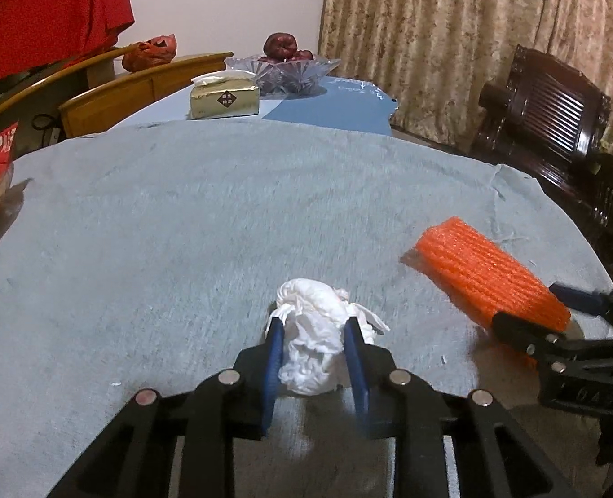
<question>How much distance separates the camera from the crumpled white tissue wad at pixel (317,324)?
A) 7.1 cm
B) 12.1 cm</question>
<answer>B) 12.1 cm</answer>
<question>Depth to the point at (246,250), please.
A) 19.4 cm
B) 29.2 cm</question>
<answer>A) 19.4 cm</answer>
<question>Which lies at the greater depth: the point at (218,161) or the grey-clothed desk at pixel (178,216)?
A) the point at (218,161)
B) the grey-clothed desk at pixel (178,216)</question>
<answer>A) the point at (218,161)</answer>
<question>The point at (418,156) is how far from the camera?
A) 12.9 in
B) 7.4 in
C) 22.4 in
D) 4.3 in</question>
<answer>A) 12.9 in</answer>
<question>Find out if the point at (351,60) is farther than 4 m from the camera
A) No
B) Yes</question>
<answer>A) No</answer>
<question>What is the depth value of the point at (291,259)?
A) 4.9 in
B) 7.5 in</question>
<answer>B) 7.5 in</answer>
